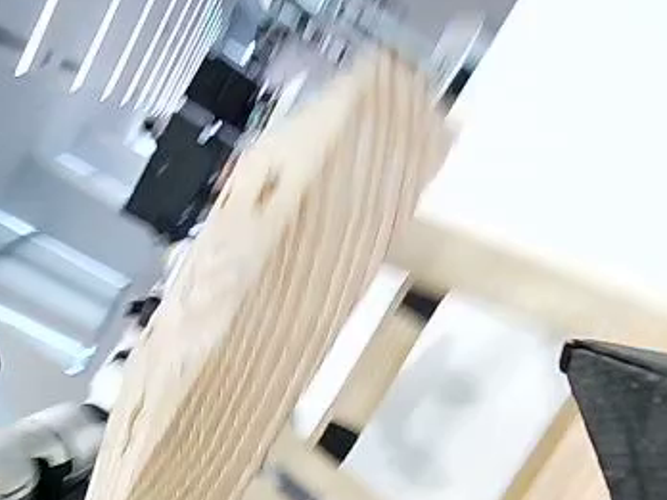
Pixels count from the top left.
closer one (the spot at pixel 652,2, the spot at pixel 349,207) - the spot at pixel 349,207
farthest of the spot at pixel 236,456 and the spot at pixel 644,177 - the spot at pixel 644,177
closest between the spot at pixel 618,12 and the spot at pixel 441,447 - the spot at pixel 441,447
